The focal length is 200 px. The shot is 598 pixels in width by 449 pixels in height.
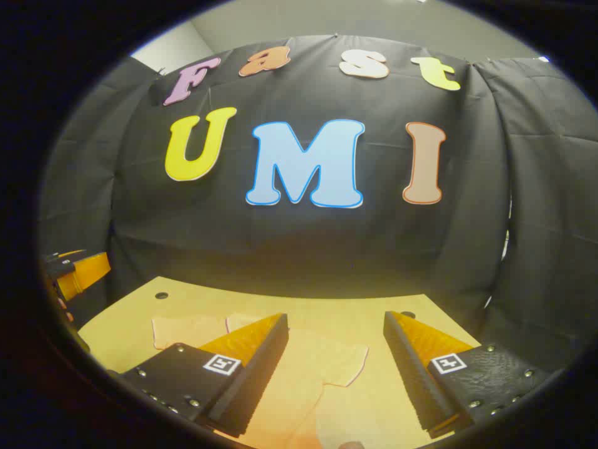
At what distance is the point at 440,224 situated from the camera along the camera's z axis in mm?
546

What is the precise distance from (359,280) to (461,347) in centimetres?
59.0

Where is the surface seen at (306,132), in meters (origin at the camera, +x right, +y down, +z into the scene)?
(0.012, -0.305, 0.530)

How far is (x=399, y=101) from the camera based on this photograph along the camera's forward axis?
1.542 feet

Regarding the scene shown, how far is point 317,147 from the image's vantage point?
0.529m

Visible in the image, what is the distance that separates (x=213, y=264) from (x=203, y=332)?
29.2cm

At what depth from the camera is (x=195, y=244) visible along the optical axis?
0.636 meters

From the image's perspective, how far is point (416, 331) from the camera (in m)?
0.091

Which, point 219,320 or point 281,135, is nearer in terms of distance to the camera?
point 219,320

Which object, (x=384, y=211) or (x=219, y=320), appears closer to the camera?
(x=219, y=320)

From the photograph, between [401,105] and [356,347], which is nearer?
[356,347]

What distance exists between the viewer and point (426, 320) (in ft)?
1.417

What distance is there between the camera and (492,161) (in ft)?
1.435

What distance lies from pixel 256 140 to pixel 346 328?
66.6cm

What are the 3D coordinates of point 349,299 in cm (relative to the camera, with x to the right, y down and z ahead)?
(16.2, 29.0, 61.8)

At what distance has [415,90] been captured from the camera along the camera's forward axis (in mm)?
451

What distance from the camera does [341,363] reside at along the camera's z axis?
0.328m

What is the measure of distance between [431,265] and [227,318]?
702 millimetres

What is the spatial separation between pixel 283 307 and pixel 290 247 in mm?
217

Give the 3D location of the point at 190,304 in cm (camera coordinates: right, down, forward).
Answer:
(-37.1, 28.4, 53.4)

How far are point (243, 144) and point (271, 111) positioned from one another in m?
0.147
